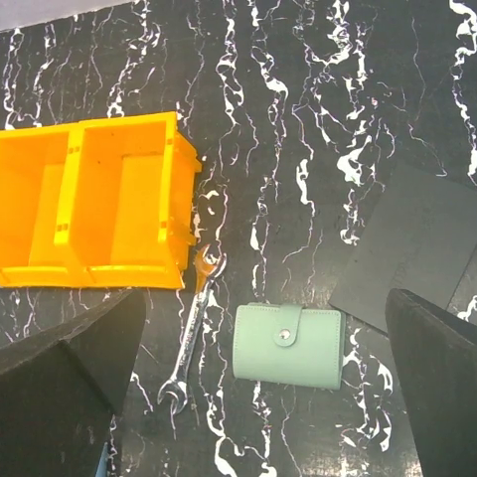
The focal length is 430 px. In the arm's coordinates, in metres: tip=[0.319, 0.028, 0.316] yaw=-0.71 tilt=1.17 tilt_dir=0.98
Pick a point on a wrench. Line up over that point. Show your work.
Wrench: pixel (209, 267)
Spot straight below the gripper: (338, 338)
Offset right in the image ≈ -0.141 m
Offset up in the image ≈ 0.082 m
Image right, in the arm's axes = (cos(yaw), sin(yaw)) = (cos(-0.71), sin(-0.71)) = (0.758, -0.652)
Image up, in the arm's axes = (-sin(yaw), cos(yaw)) = (0.652, 0.758)
Move = offset right * image right + offset up * image up = -0.141 * (0.758, -0.652) + 0.082 * (0.652, 0.758) = (-0.053, 0.154) m
Target = tip + move = (0.319, 0.028) + (-0.053, 0.154) = (0.266, 0.182) m
Length of the move = sqrt((-0.053)^2 + 0.154^2) = 0.163 m
Lined up to begin with (within 0.02 m)? 0.163 >= 0.02, so no
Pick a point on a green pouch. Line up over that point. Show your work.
Green pouch: pixel (288, 337)
Spot straight below the gripper: (338, 338)
Offset right in the image ≈ -0.047 m
Offset up in the image ≈ 0.002 m
Image right, in the arm's axes = (cos(yaw), sin(yaw)) = (cos(-0.71), sin(-0.71)) = (0.758, -0.652)
Image up, in the arm's axes = (-sin(yaw), cos(yaw)) = (0.652, 0.758)
Move = offset right * image right + offset up * image up = -0.047 * (0.758, -0.652) + 0.002 * (0.652, 0.758) = (-0.034, 0.032) m
Target = tip + move = (0.319, 0.028) + (-0.034, 0.032) = (0.285, 0.060) m
Length of the move = sqrt((-0.034)^2 + 0.032^2) = 0.047 m
Lined up to begin with (within 0.02 m)? 0.047 >= 0.02, so no
